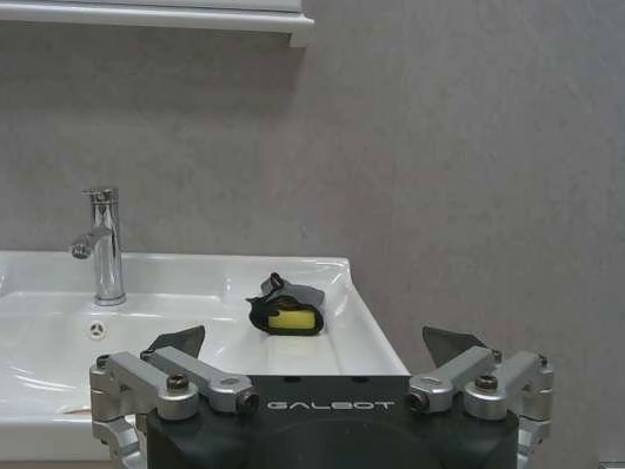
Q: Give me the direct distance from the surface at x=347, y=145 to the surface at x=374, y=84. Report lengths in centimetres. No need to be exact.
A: 11
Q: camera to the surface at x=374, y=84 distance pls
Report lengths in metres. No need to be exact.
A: 0.80
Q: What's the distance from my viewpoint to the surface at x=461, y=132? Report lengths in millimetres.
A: 829
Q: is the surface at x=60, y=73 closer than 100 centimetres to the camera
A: yes
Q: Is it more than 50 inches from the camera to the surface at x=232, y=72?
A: no
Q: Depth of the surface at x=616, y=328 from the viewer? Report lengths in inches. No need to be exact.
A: 36
